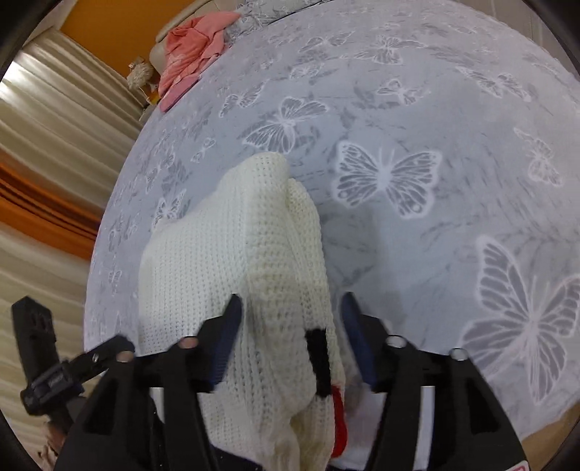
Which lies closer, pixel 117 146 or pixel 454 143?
pixel 454 143

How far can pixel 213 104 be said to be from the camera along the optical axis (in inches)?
19.22

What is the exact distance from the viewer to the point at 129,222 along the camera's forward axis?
1.591 ft

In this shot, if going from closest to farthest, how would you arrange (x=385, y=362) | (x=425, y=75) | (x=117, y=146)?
(x=385, y=362), (x=425, y=75), (x=117, y=146)

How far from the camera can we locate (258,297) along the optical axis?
11.9cm

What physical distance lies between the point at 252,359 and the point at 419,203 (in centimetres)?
17.4

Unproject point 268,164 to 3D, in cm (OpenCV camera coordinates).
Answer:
(-1.8, -6.1, 16.5)

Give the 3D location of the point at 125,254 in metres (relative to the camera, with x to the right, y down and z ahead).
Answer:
(-0.394, 0.025, 0.430)

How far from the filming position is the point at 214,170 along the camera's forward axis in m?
0.34

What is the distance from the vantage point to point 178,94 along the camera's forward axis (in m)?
0.77

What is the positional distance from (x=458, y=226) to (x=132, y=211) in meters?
0.68

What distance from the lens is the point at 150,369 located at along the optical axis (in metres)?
0.06

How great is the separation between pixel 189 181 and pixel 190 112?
394 mm

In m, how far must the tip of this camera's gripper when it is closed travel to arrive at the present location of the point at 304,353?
0.03

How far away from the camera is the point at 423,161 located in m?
0.18

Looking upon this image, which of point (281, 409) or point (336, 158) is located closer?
point (281, 409)

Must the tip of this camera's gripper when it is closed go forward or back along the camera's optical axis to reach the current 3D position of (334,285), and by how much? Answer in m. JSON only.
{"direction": "forward", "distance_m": 0.054}

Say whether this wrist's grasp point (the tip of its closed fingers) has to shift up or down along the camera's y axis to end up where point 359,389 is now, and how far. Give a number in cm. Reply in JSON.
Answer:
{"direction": "down", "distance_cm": 7.5}

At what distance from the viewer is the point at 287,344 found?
0.11m

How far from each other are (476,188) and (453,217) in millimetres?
40

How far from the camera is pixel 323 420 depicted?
0.10m

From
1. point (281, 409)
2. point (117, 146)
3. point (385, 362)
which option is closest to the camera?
point (385, 362)

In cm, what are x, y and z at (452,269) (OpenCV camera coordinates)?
(12.3, 1.9, 13.9)

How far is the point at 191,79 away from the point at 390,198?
3.641 ft

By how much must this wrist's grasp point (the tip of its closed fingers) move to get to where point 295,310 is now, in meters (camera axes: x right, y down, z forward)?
(0.001, 0.000, -0.008)

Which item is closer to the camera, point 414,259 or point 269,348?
point 269,348

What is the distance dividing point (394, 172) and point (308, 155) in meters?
0.10
